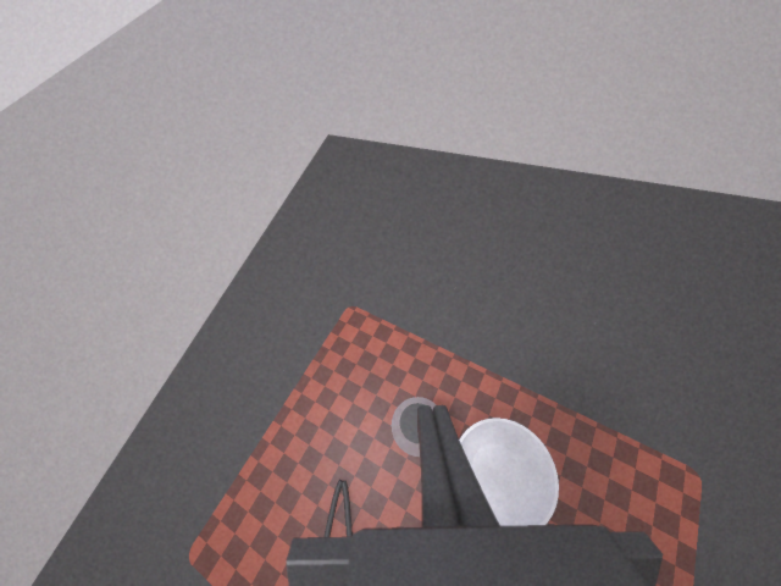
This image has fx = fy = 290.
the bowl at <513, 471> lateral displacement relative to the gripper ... Right 0.11 meters.
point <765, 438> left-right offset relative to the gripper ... Right 0.38 meters.
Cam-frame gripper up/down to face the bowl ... Down.
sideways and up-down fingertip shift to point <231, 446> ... Left 0.21 meters / down 0.17 meters.
